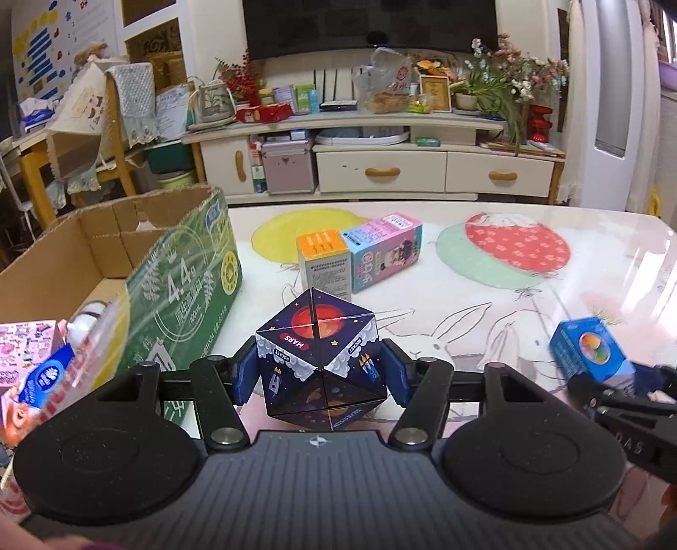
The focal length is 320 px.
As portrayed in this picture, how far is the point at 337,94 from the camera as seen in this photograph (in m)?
1.328

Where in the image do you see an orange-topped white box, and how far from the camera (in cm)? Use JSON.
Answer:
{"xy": [326, 262], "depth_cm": 25.6}

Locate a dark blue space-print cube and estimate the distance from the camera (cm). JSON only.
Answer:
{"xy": [321, 355], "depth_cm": 11.9}

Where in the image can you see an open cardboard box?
[182, 270]

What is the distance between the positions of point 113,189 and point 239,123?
858 mm

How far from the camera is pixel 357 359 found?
123 millimetres

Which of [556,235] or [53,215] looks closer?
[556,235]

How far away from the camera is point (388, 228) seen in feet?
0.933

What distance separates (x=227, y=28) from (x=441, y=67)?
3.362 feet

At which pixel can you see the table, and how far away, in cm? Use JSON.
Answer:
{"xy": [507, 262], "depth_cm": 30.1}

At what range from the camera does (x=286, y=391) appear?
12.0 cm

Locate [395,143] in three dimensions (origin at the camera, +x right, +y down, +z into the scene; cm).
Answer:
(29.6, -51.6, 118.5)

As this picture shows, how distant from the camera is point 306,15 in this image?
1.066 metres

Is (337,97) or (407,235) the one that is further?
(337,97)

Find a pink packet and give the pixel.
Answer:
[25, 351]

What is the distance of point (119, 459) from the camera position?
4.6cm

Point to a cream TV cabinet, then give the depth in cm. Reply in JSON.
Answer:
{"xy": [381, 169], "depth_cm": 121.0}

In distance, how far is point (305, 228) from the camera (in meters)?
0.397

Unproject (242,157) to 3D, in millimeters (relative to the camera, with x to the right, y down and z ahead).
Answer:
(-336, -483, 1249)

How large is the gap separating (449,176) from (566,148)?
63.5 centimetres

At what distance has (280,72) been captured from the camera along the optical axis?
127.1 cm

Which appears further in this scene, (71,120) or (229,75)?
(229,75)

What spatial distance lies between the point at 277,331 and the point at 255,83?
1471 mm
